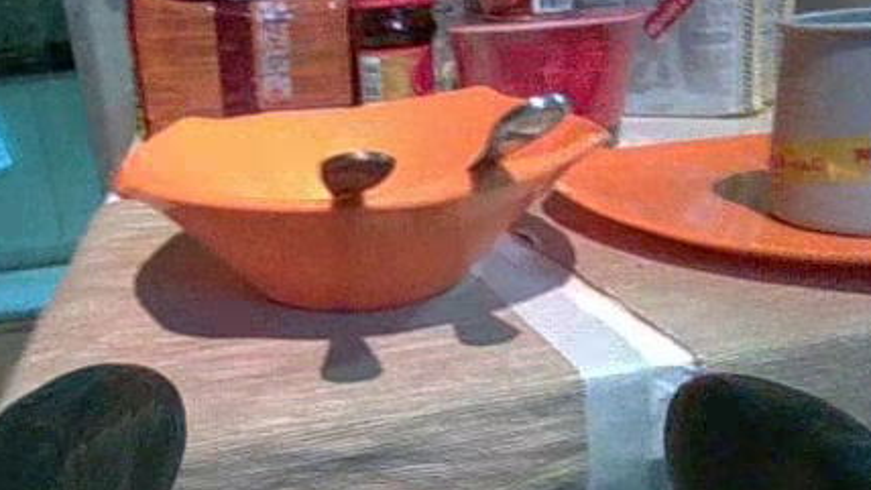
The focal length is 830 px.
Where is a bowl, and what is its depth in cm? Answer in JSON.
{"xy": [576, 57], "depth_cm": 49.9}
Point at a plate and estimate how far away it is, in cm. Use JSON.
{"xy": [694, 192], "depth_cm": 39.0}
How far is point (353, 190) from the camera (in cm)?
23.3
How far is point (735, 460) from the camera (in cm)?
8.9
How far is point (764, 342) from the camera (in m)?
0.260
